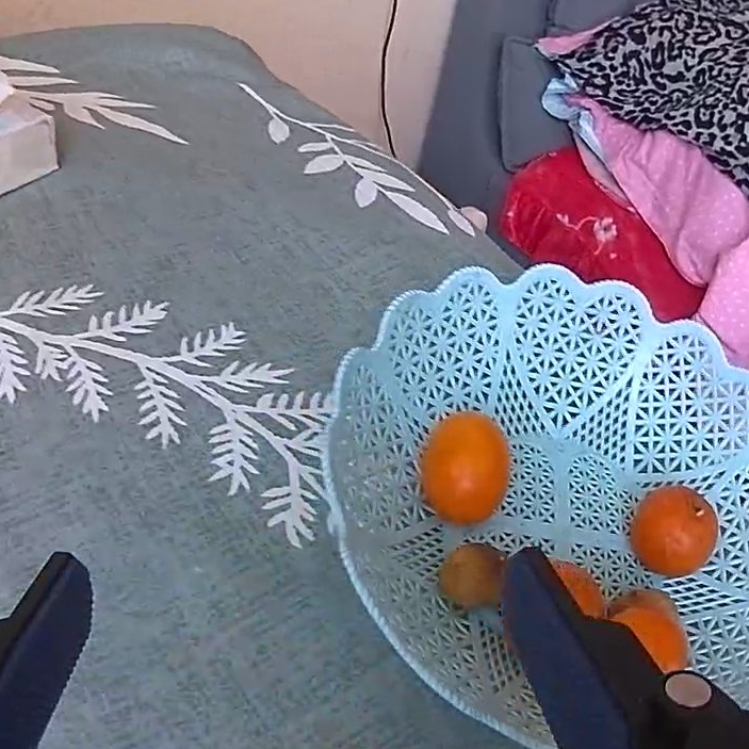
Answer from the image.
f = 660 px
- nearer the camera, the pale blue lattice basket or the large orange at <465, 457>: the large orange
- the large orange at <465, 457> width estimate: 35 mm
